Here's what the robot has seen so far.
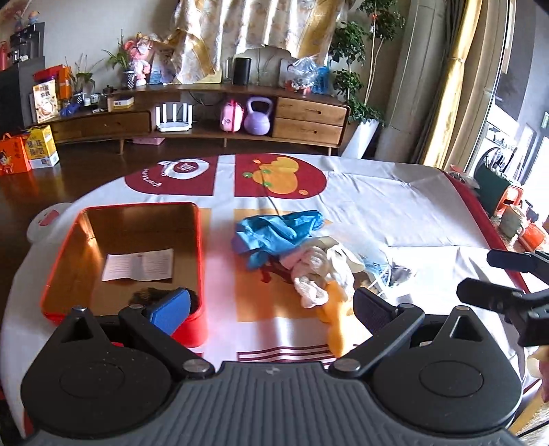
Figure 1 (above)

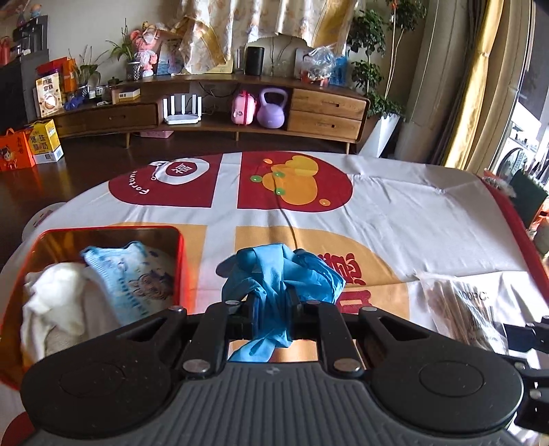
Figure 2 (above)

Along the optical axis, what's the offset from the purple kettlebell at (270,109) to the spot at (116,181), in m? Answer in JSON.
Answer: {"estimate_m": -1.09}
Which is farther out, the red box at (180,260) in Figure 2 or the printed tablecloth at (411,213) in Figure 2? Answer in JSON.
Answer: {"estimate": "printed tablecloth"}
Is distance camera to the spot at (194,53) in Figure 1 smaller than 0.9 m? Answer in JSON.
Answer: {"estimate": false}
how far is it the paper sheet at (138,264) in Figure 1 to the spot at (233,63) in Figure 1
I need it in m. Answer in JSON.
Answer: {"estimate_m": 1.76}
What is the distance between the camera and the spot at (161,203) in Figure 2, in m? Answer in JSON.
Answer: {"estimate_m": 0.37}
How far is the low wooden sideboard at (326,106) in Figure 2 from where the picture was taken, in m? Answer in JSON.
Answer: {"estimate_m": 1.48}
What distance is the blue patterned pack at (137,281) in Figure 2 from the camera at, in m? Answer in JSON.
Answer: {"estimate_m": 0.20}
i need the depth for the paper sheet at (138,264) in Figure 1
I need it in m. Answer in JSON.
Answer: {"estimate_m": 0.31}
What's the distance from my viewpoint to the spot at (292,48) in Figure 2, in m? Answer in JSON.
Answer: {"estimate_m": 1.50}
